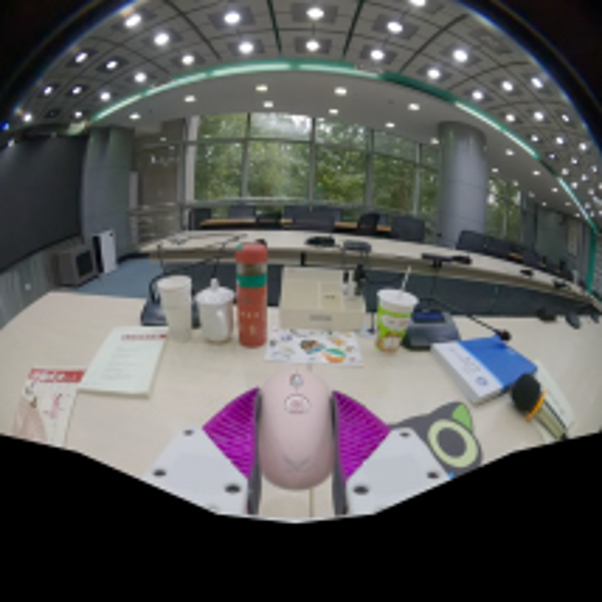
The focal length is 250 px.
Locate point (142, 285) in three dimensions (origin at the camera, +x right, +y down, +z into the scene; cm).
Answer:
(-217.7, -21.2, 286.6)

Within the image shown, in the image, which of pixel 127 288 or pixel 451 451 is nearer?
pixel 451 451

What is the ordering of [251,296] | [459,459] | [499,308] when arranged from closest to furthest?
[459,459] → [251,296] → [499,308]

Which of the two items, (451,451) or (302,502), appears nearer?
(302,502)

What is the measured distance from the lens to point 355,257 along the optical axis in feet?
5.341

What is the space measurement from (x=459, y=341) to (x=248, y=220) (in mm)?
3369

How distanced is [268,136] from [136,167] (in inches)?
120.88

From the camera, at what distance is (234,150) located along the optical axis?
4.336 metres

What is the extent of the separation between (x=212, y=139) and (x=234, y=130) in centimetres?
51.1

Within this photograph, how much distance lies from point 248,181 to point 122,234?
2.969 metres

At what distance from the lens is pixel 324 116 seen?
151.66 inches

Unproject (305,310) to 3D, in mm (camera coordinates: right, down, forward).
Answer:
(11, 24, 613)

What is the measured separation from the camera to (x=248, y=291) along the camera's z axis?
1.615 feet

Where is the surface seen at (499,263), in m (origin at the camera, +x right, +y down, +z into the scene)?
(2.276, -0.431, 2.086)

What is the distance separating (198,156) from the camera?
4.285 metres

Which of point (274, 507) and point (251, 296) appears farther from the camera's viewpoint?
point (251, 296)

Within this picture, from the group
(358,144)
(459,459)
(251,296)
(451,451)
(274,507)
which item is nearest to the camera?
(274,507)

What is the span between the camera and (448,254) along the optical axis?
74.27 inches

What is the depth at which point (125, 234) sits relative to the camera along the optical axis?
13.581 feet

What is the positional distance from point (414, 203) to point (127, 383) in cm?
619.7

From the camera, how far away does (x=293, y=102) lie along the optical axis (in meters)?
3.300

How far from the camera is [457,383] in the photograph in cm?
42.3

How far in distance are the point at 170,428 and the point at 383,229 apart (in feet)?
12.024
